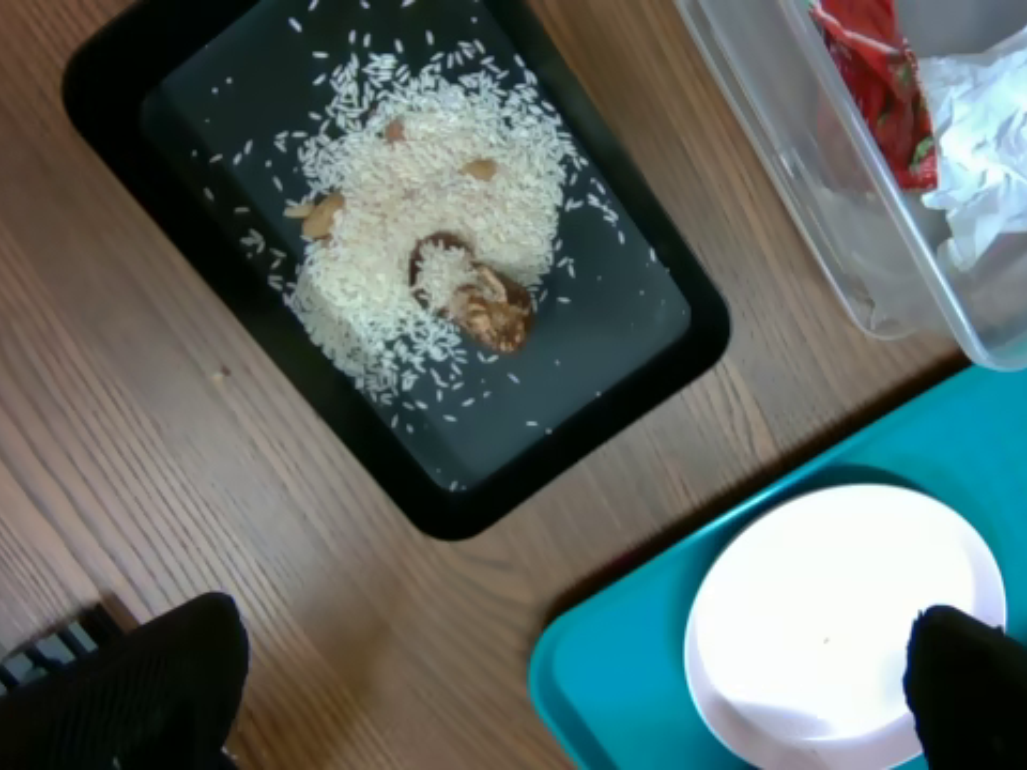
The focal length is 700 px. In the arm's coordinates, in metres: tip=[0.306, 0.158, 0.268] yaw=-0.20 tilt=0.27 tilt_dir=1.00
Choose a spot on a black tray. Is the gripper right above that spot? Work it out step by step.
Black tray: at (172, 129)
Where the gripper would land: (527, 345)
Error right in the picture ≈ -0.167 m
Error up in the picture ≈ 0.104 m
Picture right, in the arm's axes = (cos(yaw), sin(yaw)) = (cos(-0.20), sin(-0.20)) = (0.980, -0.199)
Picture up, in the arm's axes = (-sin(yaw), cos(yaw)) = (0.199, 0.980)
Move = error right × picture right + error up × picture up = -0.167 × (0.980, -0.199) + 0.104 × (0.199, 0.980) = (-0.143, 0.135) m
Goal = tip + move = (0.306, 0.158) + (-0.143, 0.135) = (0.163, 0.293) m
Distance to move = √((-0.143)² + 0.135²) = 0.197 m
Lined up (within 0.02 m)? 0.197 ≥ 0.02, so no
